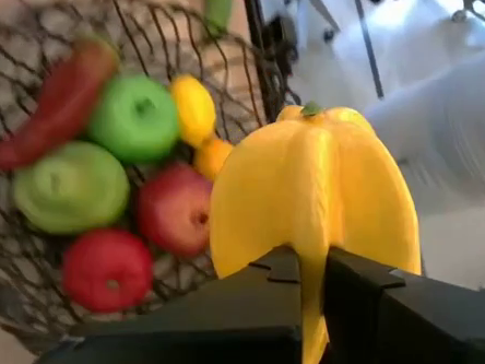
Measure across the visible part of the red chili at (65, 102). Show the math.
Real span ≈ 11.4 cm
Endpoints: (15, 168), (109, 46)
Span in the image = √((109 - 15)² + (168 - 46)²) = 154 px
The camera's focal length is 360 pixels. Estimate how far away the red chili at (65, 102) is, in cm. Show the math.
Depth = focal length · real span / span in the image = 360 · 11.4 / 154 = 26.6 cm
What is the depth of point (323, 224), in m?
0.096
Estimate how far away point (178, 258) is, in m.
0.325
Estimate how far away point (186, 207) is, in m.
0.295
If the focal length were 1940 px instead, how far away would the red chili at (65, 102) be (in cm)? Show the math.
Depth = focal length · real span / span in the image = 1940 · 11.4 / 154 = 143.6 cm
